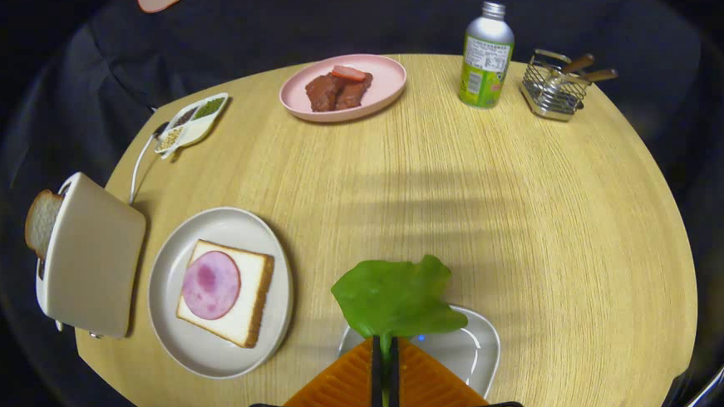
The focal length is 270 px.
> How much farther from the camera is the plate at [173, 329] than the tray at [475, 351], in cm? Answer in JSON.
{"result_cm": 4.0}
> Which is the more faraway one, the greens at [396, 299] or the ham slice at [210, 284]? Answer in JSON.
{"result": "ham slice"}
> Distance of pixel [594, 270] from the lens, in cm? Answer in JSON.
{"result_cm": 20.1}
> What distance is there between the greens at [396, 299] and the bread at [244, 289], in cm? Answer in JSON.
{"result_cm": 16.1}
> What's the depth to the bread at [244, 289], in cm? Answer in JSON.
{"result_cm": 23.5}
> Quick one: depth of pixel [366, 327], in cm? Answer in JSON.
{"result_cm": 14.0}
